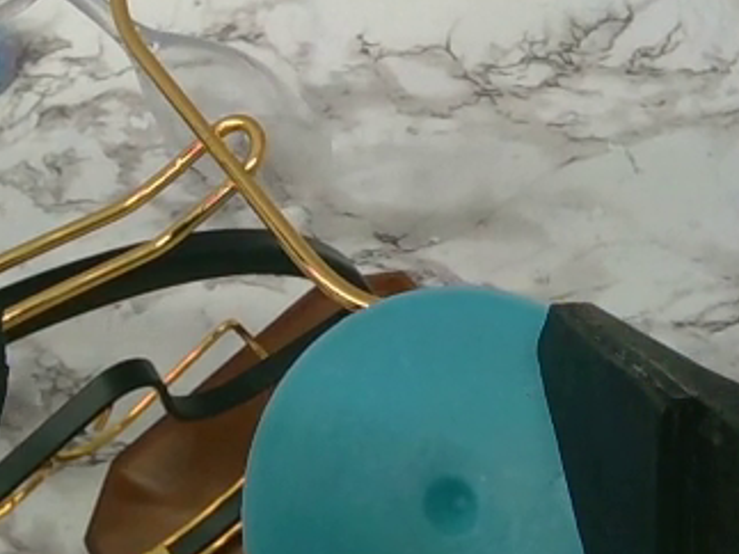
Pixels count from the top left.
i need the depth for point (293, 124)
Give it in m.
The depth is 0.505 meters.

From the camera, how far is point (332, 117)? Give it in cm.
Maybe 49.8 centimeters.

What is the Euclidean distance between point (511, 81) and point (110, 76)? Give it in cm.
25.6 centimeters or so.

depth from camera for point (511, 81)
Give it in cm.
Somewhere near 46.9 centimeters.

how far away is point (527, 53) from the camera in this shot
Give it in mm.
470 millimeters from the camera.

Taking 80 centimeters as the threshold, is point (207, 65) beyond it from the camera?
No.

